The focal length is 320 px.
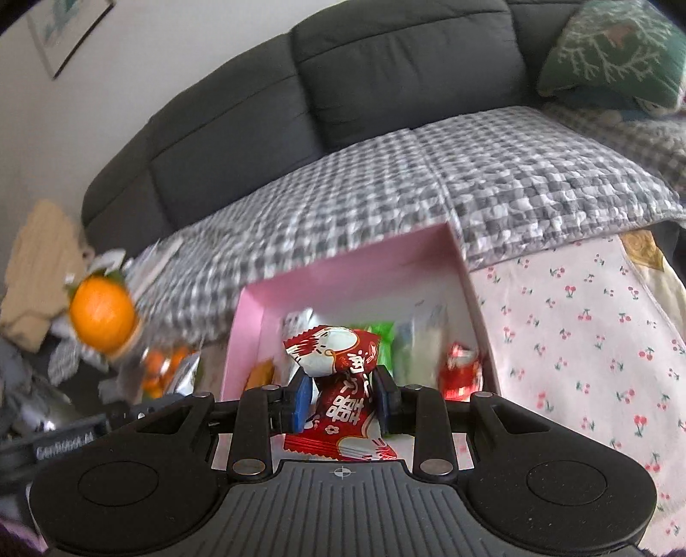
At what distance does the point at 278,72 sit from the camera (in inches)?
28.38

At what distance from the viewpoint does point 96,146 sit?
989mm

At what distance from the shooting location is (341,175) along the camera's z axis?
23.64 inches

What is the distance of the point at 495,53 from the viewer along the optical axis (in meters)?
0.538

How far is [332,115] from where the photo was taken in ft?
2.340

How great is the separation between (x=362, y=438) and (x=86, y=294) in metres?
0.391

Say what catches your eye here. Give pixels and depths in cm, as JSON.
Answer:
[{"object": "pale cherry-print cloth", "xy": [579, 321], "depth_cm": 24.2}, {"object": "red-and-white crinkled sweet wrapper", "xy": [339, 377], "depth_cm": 12.4}]

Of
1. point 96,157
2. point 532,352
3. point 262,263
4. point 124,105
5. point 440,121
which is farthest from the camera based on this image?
point 96,157

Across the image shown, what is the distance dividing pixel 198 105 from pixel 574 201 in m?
1.007

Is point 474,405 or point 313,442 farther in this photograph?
point 313,442

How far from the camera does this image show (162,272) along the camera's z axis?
0.722 meters

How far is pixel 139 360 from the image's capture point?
0.369 m

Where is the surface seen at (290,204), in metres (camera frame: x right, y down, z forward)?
(-0.096, -0.168, 0.566)

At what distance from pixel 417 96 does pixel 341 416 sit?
734 millimetres

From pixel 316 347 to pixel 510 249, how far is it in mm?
275

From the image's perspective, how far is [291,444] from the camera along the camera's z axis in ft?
0.388

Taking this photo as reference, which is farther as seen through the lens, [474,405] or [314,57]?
[314,57]

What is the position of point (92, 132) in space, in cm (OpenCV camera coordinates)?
(-111.0, -72.4, 95.2)
